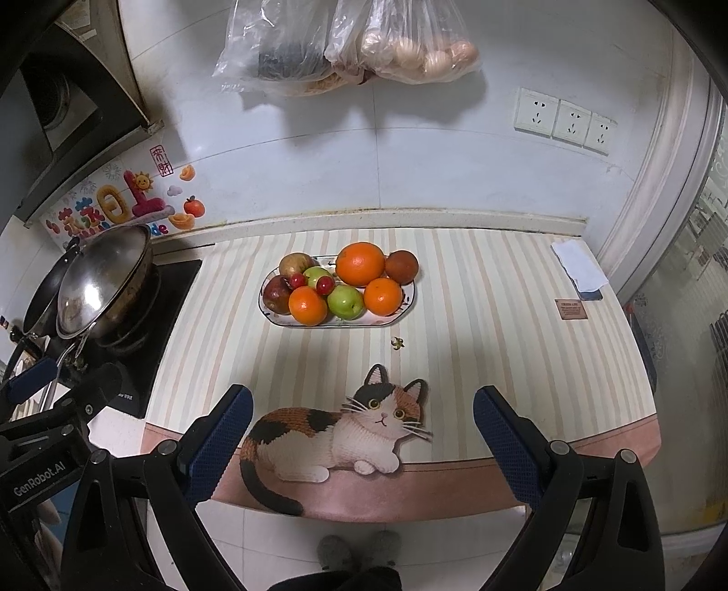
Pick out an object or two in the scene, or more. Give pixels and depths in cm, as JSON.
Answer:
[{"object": "fruit plate", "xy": [335, 322], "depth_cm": 46.6}, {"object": "green apple", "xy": [346, 302], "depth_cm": 43.0}, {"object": "striped counter mat", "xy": [478, 318], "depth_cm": 45.6}, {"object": "small scrap", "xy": [398, 343], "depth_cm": 44.1}, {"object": "large orange", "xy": [361, 264], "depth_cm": 45.3}]

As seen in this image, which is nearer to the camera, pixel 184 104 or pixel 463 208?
pixel 184 104

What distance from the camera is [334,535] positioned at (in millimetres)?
825

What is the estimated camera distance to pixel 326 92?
0.371 metres

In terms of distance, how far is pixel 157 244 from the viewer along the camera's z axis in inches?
25.04

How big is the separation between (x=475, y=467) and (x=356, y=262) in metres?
0.362

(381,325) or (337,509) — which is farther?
(381,325)

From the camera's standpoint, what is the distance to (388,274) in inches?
18.26

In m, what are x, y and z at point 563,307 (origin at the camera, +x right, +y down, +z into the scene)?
(0.400, -0.002, 0.450)

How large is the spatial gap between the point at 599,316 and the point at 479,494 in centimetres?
43.0

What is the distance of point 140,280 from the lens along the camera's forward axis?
0.426 metres

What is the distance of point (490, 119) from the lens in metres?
0.387

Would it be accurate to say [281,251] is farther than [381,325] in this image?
Yes

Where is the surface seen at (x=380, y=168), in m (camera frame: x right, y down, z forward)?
(0.038, -0.274, 0.502)

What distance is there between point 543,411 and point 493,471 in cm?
12.4

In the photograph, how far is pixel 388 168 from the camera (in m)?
0.501

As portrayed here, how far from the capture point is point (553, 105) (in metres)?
0.324

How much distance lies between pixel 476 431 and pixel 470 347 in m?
0.138
